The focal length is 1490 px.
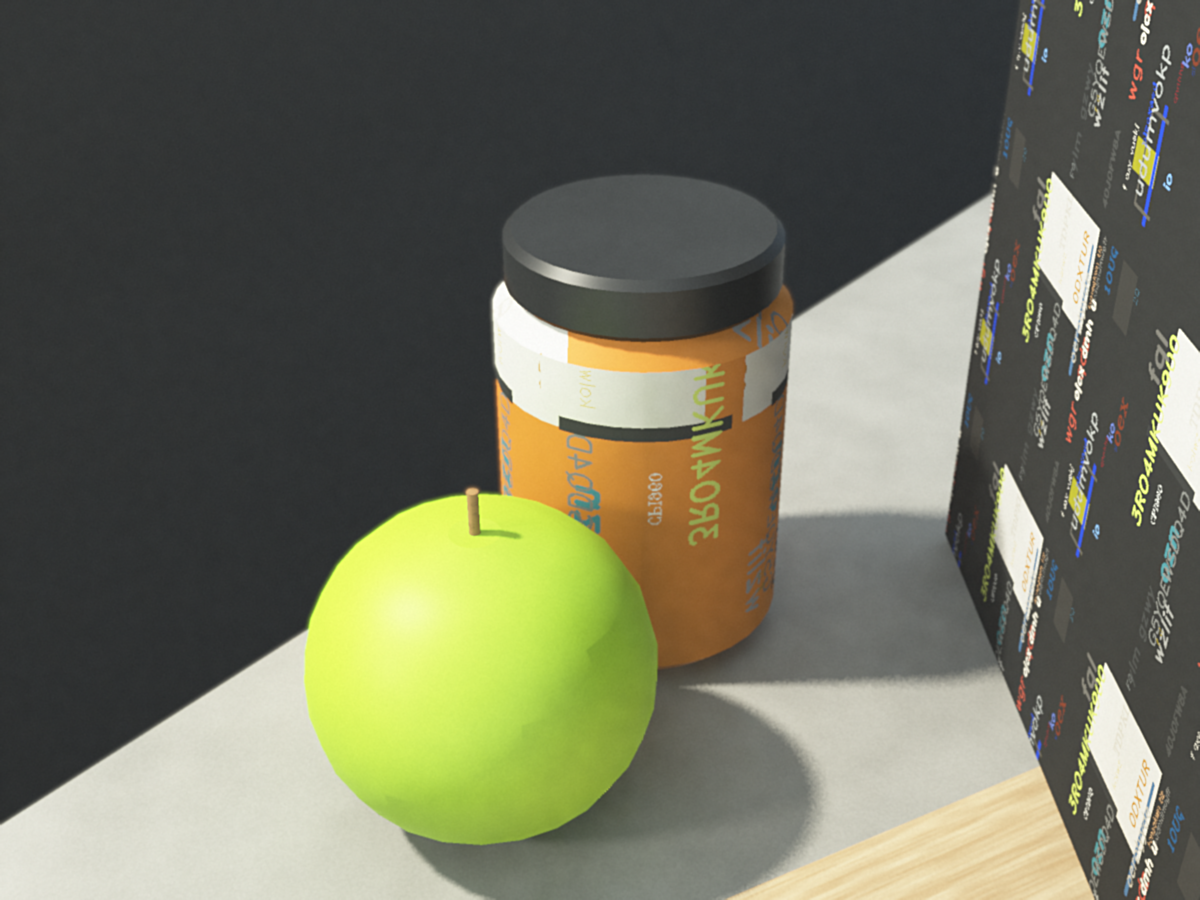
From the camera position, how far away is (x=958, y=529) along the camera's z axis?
0.41 meters

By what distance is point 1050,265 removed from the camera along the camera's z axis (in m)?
0.33

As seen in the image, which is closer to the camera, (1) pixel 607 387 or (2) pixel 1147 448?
(2) pixel 1147 448

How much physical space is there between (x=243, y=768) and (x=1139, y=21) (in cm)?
25.1

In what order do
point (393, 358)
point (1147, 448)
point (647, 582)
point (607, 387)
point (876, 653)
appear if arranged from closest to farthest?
1. point (1147, 448)
2. point (607, 387)
3. point (647, 582)
4. point (876, 653)
5. point (393, 358)

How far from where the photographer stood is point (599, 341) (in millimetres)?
331

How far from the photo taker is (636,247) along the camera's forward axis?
1.103 ft

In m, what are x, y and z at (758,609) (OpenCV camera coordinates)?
(0.041, 0.041, 0.382)

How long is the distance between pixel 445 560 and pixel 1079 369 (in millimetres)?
139

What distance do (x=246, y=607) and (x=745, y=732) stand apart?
1.350 feet

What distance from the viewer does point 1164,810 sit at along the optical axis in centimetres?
27.6

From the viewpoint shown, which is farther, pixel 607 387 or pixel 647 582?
pixel 647 582

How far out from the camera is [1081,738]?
0.32 metres

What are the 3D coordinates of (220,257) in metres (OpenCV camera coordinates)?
(-0.161, -0.082, 0.634)

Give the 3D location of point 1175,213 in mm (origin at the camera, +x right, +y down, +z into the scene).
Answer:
(102, -42, 265)

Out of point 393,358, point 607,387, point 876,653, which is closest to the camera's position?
point 607,387

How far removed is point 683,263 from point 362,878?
15.0 cm

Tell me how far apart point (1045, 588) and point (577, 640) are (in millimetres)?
115

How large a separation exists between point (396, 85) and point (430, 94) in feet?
0.08

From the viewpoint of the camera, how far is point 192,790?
1.129 ft

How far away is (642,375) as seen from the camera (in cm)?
32.8

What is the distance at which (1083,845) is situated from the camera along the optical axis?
0.32 metres
